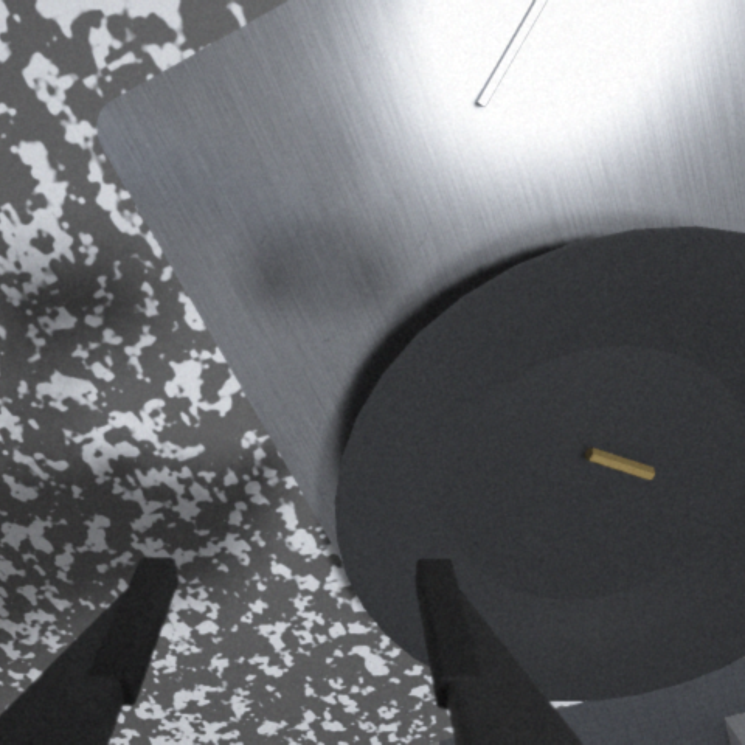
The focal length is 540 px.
In this image, the plate at x=579, y=534 sits on the gripper's right.
For alignment with the driver bit at x=620, y=463, the direction of travel is right.
The driver bit at x=509, y=51 is positioned to the gripper's right.
The lateral offset of the surface at x=635, y=41 from the gripper fingertips is 12.0 cm right.
The up/down move of the end effector in its own frame that lines it up with the driver bit at x=509, y=51 is 12.8 cm up.
